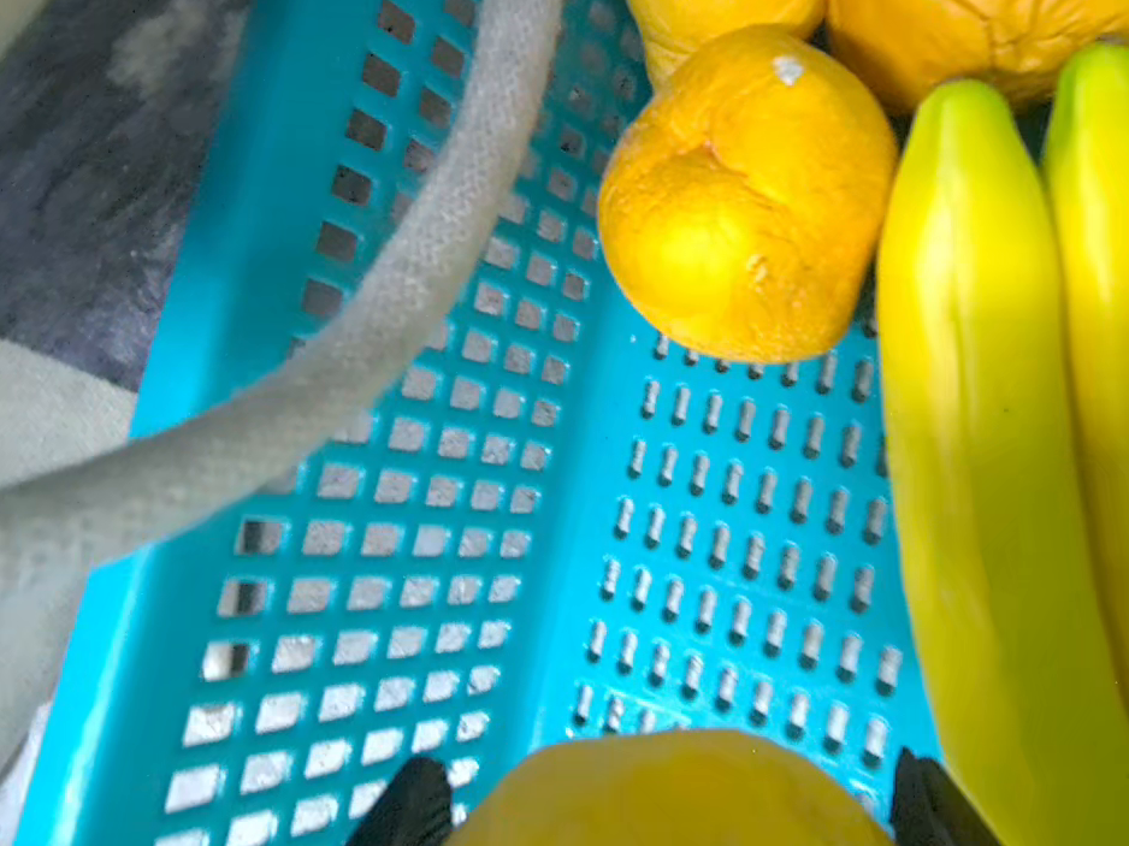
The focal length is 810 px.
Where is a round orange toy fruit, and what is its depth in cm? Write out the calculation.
Pixel: (757, 157)
Endpoints: (616, 148), (876, 239)
Apparent size = sqrt((876 - 616)**2 + (239 - 148)**2) = 275 px
True size ~ 5.8 cm
Distance from the camera = focal length * true size / apparent size = 810 * 5.8 / 275 = 17.1 cm
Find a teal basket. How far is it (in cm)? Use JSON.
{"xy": [589, 543], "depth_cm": 21.6}
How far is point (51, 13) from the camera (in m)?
0.111
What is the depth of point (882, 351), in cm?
16.5
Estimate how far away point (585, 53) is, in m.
0.205
